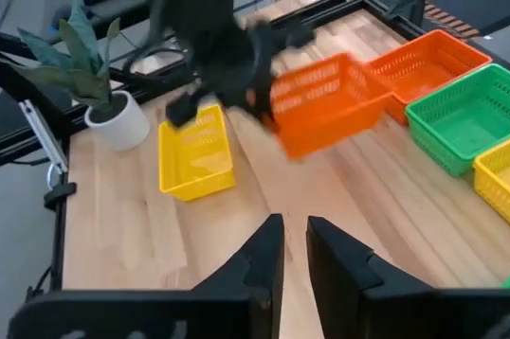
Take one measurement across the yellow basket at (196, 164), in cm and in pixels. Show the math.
Physical size ≈ 12.1 cm
Edges: (159, 161), (229, 147)
Size in the image = √((229 − 159)² + (161 − 147)²) = 71 px
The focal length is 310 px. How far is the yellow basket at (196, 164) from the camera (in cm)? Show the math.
Depth = focal length × physical size ÷ size in the image = 310 × 12.1 ÷ 71 = 52.8 cm
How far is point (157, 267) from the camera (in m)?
0.44
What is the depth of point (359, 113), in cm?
42.0
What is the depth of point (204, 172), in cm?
52.4
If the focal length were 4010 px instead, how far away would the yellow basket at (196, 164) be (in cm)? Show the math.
Depth = focal length × physical size ÷ size in the image = 4010 × 12.1 ÷ 71 = 683.4 cm
